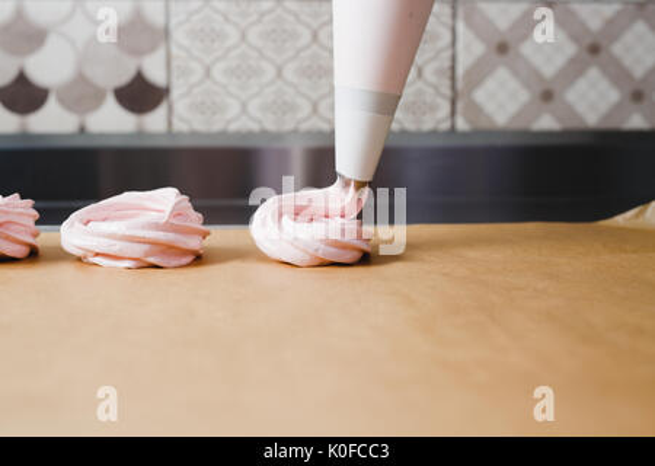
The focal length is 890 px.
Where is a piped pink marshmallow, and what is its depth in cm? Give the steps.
Pixel: (137, 230)
Endpoints: (61, 235), (207, 229)
Apparent size = √((207 − 61)² + (235 − 229)²) = 146 px
Physical size ≈ 6.0 cm
Distance from the camera = focal length × physical size / apparent size = 890 × 6.0 / 146 = 36.6 cm
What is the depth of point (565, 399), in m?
0.240
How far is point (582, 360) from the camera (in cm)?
25.8
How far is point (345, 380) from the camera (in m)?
0.247
